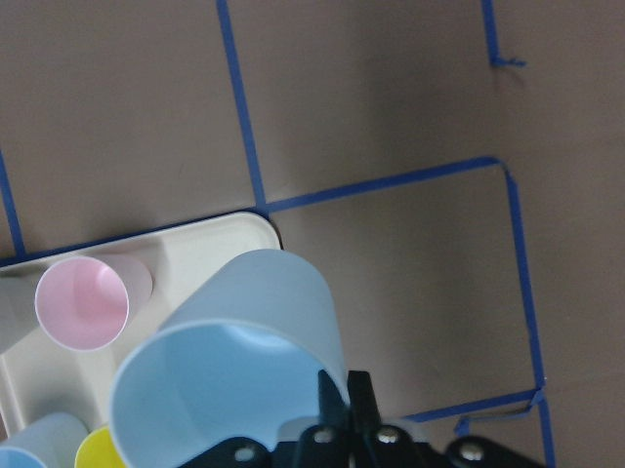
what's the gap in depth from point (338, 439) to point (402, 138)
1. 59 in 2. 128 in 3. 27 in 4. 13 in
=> 4
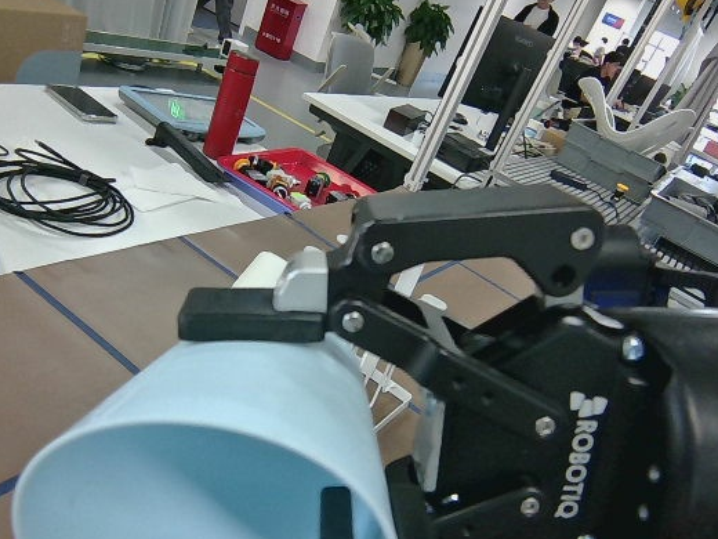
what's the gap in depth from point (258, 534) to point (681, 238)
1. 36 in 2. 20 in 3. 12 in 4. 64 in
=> 4
